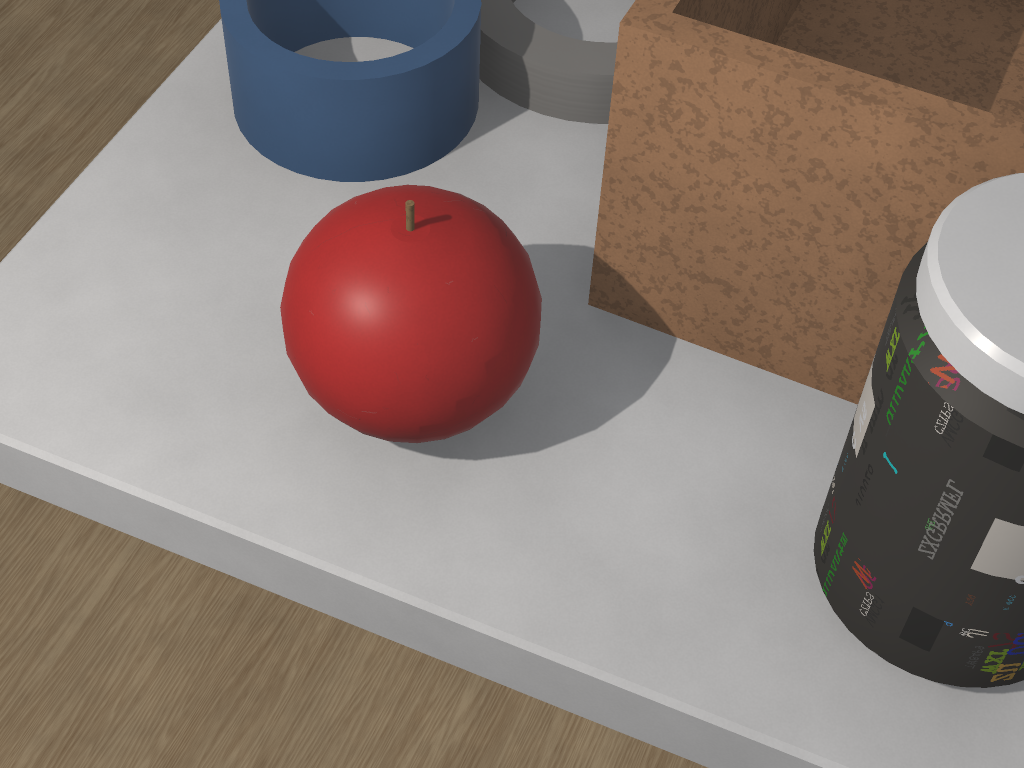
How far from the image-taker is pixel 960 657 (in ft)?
1.382

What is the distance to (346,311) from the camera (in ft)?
1.435

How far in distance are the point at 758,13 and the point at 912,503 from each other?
0.242m

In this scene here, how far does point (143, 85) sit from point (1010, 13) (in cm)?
148.2

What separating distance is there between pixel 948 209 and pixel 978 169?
51 millimetres

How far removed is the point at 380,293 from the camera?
43.5cm

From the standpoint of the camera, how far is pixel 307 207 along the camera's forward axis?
0.555m

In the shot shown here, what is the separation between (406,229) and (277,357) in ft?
0.288

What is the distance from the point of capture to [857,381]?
49.7cm

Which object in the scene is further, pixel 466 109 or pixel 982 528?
pixel 466 109

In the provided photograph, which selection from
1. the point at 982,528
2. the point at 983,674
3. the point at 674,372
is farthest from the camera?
the point at 674,372

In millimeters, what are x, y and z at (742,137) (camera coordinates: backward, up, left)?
(-447, 72, -68)

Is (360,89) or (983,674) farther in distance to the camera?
(360,89)

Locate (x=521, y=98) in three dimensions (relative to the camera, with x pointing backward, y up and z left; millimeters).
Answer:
(-591, 111, -4)

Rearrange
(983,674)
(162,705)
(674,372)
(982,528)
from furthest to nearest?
(162,705), (674,372), (983,674), (982,528)

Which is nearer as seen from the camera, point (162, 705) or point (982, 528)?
point (982, 528)

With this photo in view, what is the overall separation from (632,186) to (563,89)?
11.3 centimetres

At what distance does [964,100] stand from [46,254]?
1.167ft

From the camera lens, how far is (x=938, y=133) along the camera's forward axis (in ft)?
1.363

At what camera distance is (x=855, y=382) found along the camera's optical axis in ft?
1.635

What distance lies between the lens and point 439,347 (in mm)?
436

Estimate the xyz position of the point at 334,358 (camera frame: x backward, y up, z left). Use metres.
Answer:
(-0.442, 0.007, 0.052)

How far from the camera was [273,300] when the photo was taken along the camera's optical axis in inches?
20.67
